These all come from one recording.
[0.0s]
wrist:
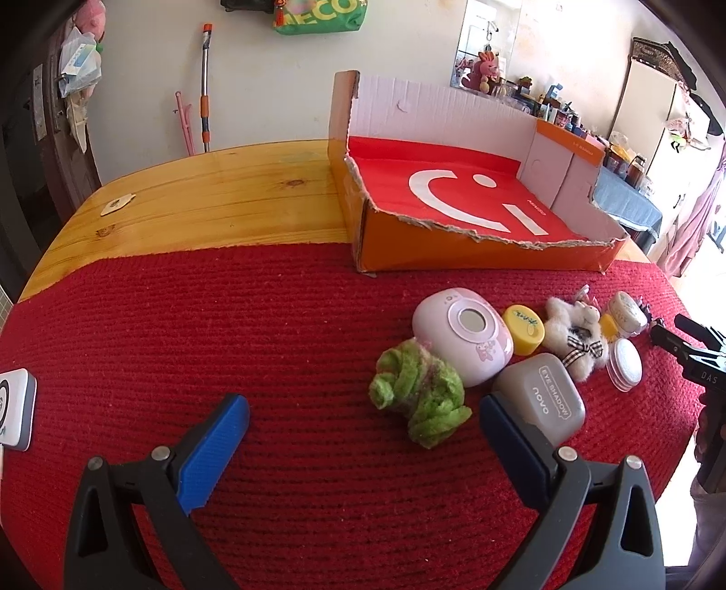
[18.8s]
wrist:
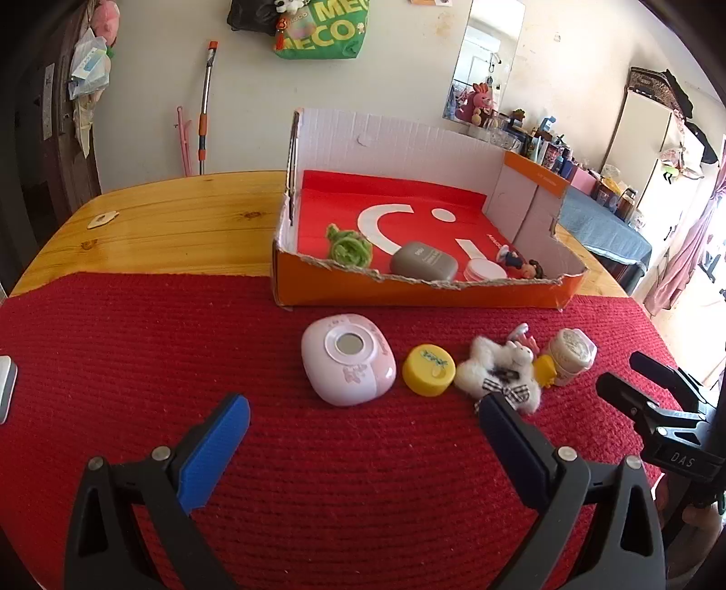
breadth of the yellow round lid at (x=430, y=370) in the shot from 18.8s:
30mm
